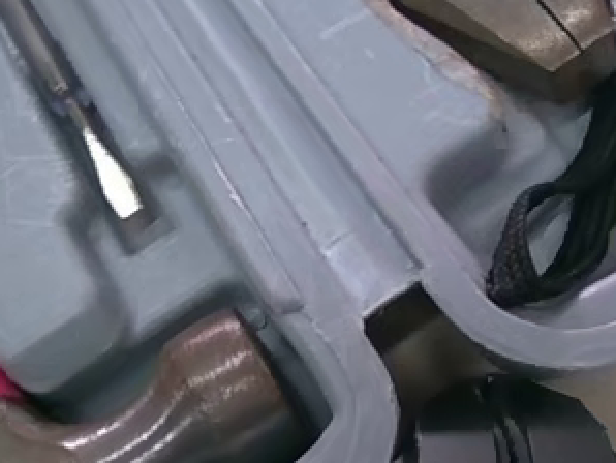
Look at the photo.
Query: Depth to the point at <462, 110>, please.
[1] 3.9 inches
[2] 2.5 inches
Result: [1] 3.9 inches
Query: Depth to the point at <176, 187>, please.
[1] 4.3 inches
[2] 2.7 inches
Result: [1] 4.3 inches
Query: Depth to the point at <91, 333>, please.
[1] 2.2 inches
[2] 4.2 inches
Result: [2] 4.2 inches
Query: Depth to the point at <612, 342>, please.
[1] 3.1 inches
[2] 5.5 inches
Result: [1] 3.1 inches
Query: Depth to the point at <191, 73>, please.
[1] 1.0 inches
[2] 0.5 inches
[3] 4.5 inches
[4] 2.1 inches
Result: [3] 4.5 inches
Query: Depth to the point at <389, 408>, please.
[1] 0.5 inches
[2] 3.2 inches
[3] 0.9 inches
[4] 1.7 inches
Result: [2] 3.2 inches
